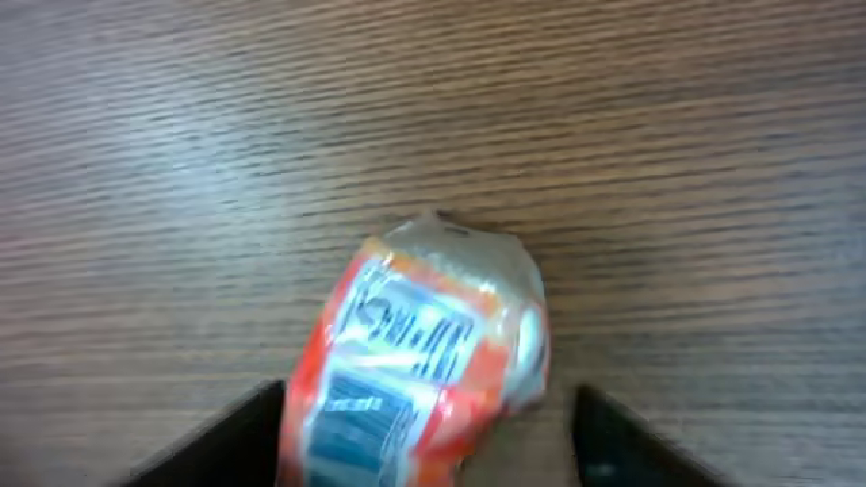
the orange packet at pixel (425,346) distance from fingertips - 0.042 meters
